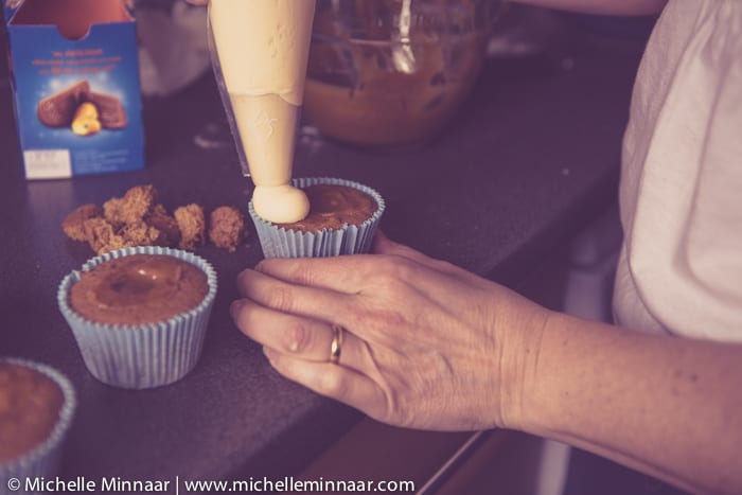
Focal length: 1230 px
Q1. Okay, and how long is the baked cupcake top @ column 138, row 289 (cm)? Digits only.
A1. 6.3

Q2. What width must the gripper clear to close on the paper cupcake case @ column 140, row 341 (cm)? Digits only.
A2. 6.2

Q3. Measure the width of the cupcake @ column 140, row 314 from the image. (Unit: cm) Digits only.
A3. 6.6

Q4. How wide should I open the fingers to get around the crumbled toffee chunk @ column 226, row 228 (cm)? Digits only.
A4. 2.4

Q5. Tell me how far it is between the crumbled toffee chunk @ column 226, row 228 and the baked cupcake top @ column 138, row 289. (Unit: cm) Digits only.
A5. 11.2

